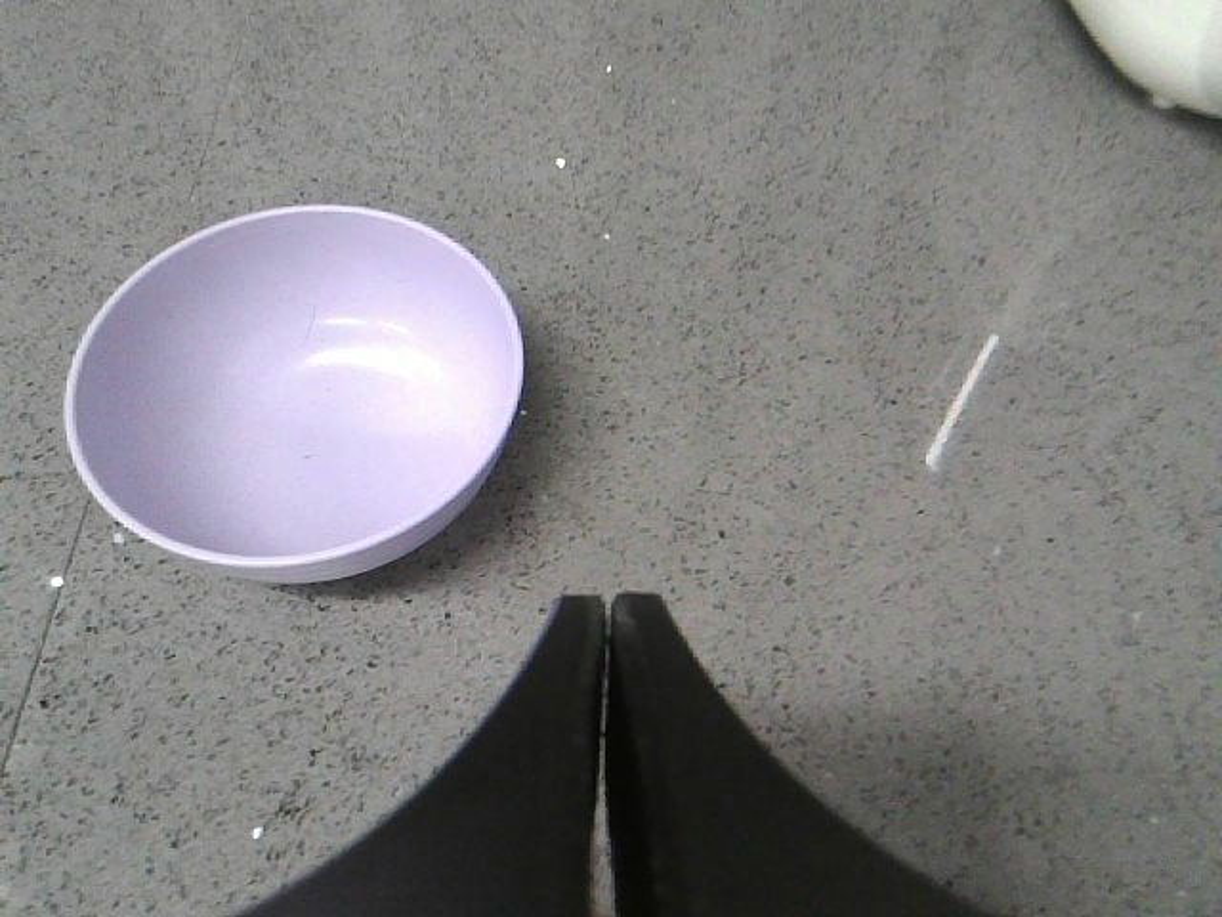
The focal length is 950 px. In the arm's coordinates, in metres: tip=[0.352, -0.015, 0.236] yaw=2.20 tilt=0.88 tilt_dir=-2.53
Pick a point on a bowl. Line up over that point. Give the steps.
Bowl: at (294, 390)
Spot straight below the gripper: (583, 836)
Offset right in the image ~ -0.106 m
Offset up in the image ~ 0.146 m
Image right, in the arm's axes = (cos(yaw), sin(yaw)) = (cos(2.20), sin(2.20)) = (-0.589, 0.808)
Image up, in the arm's axes = (-sin(yaw), cos(yaw)) = (-0.808, -0.589)
Move = offset right * image right + offset up * image up = -0.106 * (-0.589, 0.808) + 0.146 * (-0.808, -0.589) = (-0.056, -0.172) m
New position = tip + move = (0.352, -0.015) + (-0.056, -0.172) = (0.296, -0.187) m
Distance to move = sqrt((-0.056)**2 + (-0.172)**2) = 0.181 m
Lined up before moving (within 0.02 m)? 0.181 >= 0.02, so no
